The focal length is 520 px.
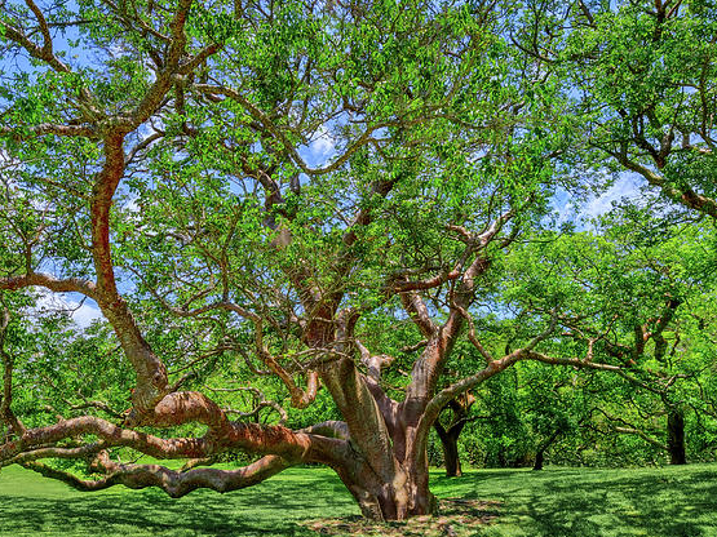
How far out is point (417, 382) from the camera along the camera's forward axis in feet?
40.5

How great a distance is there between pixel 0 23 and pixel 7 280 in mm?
3773

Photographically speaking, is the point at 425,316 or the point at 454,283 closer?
the point at 454,283

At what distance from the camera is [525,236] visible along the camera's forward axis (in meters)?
11.8

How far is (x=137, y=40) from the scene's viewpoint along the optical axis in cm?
753

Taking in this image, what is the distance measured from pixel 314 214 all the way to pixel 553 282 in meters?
7.82

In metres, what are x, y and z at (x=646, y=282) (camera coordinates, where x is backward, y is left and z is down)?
(-11.75, -6.13, 0.26)

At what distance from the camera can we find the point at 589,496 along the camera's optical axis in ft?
41.3

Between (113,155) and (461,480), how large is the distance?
17.4 meters

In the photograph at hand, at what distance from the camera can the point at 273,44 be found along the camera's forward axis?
22.9 ft

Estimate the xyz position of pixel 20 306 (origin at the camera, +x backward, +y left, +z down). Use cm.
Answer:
(-959, 659, 74)

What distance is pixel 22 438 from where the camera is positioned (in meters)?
7.47

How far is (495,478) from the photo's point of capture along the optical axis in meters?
18.9

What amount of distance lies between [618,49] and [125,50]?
869 centimetres

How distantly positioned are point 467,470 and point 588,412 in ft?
23.5

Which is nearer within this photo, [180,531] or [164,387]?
[164,387]

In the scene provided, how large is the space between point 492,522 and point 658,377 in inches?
232

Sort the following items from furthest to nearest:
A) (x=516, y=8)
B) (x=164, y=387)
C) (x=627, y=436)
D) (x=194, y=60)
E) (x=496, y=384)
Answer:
(x=627, y=436) > (x=496, y=384) > (x=516, y=8) > (x=164, y=387) > (x=194, y=60)

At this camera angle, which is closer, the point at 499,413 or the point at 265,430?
the point at 265,430

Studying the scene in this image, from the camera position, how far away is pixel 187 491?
11544 millimetres

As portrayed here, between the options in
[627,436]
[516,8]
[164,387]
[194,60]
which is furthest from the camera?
[627,436]

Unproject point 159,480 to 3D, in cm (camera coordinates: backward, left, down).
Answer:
(-1161, 454, 480)

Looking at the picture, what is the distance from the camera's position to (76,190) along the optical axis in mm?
6898
